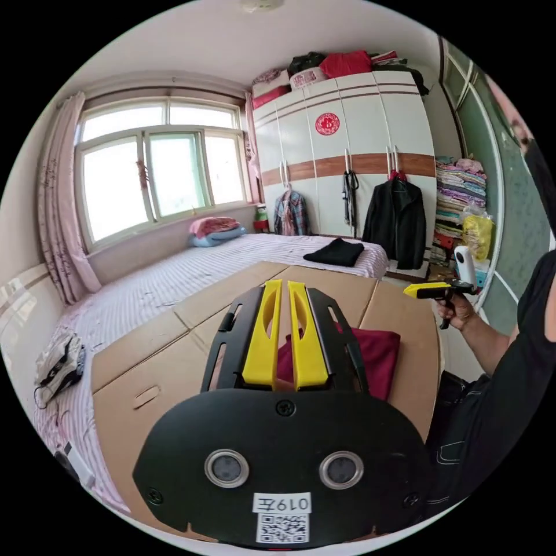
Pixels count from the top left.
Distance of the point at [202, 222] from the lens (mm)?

That's 2443 millimeters.

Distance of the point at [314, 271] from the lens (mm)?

That's 1172 millimeters.

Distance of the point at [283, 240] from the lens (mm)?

That's 2194 millimeters.

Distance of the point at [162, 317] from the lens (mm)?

That's 880 millimeters.

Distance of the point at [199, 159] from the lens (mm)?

That's 2897 millimeters.

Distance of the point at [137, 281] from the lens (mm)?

That's 1665 millimeters.

